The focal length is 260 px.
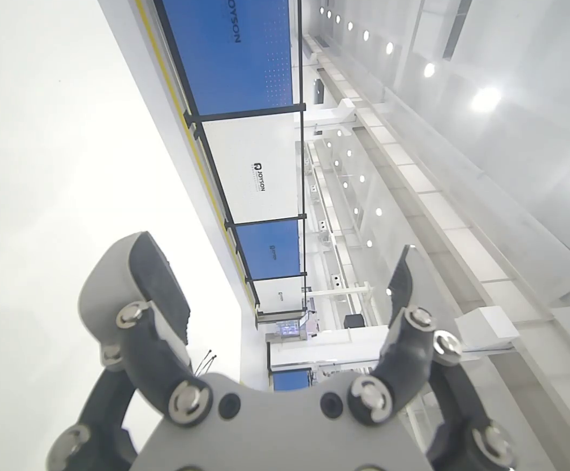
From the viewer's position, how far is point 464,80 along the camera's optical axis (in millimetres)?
3101

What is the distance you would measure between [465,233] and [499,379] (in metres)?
1.861

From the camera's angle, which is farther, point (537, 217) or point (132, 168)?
point (537, 217)

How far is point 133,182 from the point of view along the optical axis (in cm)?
34.8

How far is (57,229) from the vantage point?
22.5cm

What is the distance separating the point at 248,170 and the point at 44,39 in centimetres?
217.1

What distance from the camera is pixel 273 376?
173.93 inches

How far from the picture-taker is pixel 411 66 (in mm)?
3965

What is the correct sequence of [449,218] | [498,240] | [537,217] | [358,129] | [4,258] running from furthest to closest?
[358,129]
[449,218]
[498,240]
[537,217]
[4,258]

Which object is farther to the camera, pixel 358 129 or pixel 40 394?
pixel 358 129

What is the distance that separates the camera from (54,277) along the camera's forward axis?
0.219 metres

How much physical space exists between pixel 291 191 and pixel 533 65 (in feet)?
8.691

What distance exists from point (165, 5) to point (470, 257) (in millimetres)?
4077

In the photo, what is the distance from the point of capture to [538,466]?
8.009ft

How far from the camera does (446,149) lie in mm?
3617

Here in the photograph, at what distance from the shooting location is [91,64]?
0.283m

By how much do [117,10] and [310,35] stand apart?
6.757 m

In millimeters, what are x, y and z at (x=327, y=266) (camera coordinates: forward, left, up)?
(5991, -1042, -771)

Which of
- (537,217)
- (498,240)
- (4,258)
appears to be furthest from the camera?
(498,240)

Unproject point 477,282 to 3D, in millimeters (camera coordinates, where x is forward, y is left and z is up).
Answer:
(3038, -2389, -583)

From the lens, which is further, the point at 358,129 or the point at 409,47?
the point at 358,129

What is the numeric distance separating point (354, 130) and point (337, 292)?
12.733 feet

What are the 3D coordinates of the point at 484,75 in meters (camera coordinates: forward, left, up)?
(2.818, -2.341, 1.886)
